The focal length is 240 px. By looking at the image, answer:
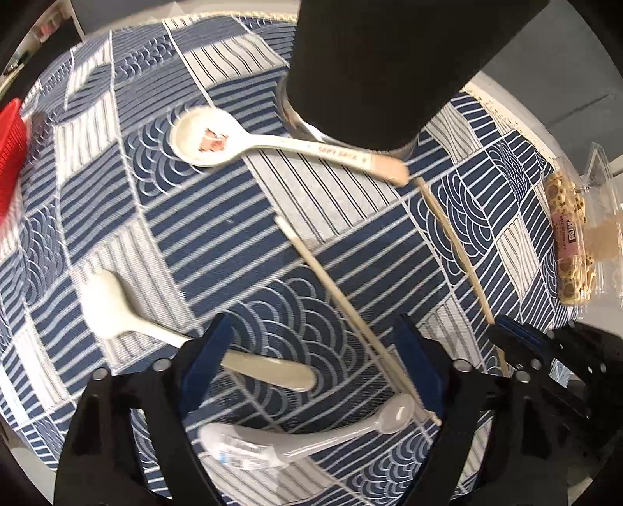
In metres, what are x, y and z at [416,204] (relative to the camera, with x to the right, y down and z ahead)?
(0.076, -0.035, 0.156)

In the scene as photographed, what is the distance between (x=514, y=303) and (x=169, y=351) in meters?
0.281

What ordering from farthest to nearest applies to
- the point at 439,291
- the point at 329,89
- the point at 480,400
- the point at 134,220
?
the point at 439,291 > the point at 134,220 > the point at 329,89 > the point at 480,400

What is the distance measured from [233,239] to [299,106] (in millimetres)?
88

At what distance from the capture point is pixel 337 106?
0.349 feet

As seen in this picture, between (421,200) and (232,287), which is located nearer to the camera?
(232,287)

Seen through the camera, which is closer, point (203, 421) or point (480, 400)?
point (480, 400)

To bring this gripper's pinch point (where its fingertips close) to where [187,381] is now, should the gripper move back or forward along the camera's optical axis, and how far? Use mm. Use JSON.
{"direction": "back", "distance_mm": 64}

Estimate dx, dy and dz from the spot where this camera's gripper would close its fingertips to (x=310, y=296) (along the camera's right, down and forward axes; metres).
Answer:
(0.001, -0.011, 0.003)

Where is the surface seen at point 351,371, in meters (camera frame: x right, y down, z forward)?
(0.025, 0.070, 0.130)

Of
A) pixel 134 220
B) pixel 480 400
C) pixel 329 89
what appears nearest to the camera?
pixel 480 400

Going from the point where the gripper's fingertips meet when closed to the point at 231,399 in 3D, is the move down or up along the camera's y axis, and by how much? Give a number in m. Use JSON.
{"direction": "down", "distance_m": 0.049}

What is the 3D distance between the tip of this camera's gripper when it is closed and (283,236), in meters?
0.048

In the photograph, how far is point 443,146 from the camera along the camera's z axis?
0.174 metres

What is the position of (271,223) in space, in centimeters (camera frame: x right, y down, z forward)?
(-2.2, -1.8, 13.7)

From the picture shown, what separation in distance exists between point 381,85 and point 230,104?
0.383ft

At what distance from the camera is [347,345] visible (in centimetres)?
13.2

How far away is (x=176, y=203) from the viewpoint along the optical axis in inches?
5.06

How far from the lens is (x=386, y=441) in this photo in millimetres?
124

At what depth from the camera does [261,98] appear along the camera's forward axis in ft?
0.496

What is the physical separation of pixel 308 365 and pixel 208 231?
0.096 meters

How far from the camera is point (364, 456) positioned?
12.0 cm

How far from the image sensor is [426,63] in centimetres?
6.3

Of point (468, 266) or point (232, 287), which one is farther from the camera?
point (468, 266)

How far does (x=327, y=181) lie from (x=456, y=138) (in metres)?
0.150

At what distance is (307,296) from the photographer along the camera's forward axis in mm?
133

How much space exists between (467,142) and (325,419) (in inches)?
10.53
